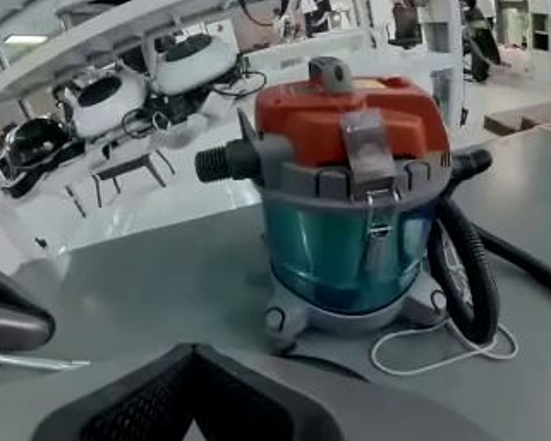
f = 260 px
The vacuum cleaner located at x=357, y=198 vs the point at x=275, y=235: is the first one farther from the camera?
no

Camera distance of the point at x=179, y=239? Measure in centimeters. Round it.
The depth of the point at x=179, y=239 is 83 cm.

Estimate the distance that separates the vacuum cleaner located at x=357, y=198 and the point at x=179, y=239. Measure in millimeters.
The vector from the vacuum cleaner located at x=357, y=198 to the point at x=179, y=239 has a length of 668 mm.

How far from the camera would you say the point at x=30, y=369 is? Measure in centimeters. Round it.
Relative to the camera, the point at x=30, y=369 sits at a depth of 42 cm.

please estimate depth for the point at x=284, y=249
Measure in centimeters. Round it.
Measured from the camera, the point at x=284, y=249 is 45 cm away.

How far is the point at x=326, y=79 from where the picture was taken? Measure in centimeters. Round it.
Along the camera's viewing axis, the point at x=326, y=79 is 32 cm out.

